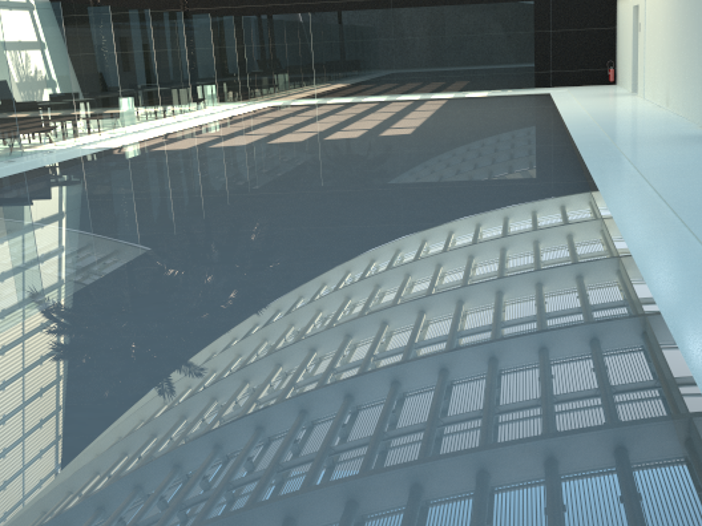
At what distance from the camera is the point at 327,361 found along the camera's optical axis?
6.33 metres

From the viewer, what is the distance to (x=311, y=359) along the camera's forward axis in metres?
6.40

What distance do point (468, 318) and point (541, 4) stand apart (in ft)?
109

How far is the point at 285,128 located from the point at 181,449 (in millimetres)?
21602

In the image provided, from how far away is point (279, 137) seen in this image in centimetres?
2354

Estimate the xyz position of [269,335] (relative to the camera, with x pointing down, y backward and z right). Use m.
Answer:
(0.44, -7.03, -0.49)

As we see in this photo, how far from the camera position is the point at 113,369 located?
21.1 feet

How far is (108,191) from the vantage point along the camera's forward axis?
50.6 ft

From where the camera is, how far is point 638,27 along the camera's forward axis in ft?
101

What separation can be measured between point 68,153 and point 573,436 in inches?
726

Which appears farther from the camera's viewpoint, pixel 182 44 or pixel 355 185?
pixel 182 44

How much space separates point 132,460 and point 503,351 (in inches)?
89.9

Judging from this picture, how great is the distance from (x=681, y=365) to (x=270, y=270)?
411 centimetres

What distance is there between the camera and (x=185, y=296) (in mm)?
8345

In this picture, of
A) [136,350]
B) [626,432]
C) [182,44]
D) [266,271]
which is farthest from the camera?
[182,44]

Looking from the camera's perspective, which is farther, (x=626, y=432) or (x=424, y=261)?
(x=424, y=261)

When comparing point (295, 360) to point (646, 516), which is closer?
point (646, 516)

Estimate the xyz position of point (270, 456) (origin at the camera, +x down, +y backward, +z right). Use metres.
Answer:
(0.81, -4.85, -0.34)

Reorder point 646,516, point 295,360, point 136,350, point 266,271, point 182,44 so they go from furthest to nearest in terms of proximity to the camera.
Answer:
1. point 182,44
2. point 266,271
3. point 136,350
4. point 295,360
5. point 646,516

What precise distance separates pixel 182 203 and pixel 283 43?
25.8m

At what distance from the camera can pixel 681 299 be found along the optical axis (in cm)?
727

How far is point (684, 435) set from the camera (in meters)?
4.77

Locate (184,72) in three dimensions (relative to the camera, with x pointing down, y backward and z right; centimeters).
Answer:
(-490, -3190, -434)
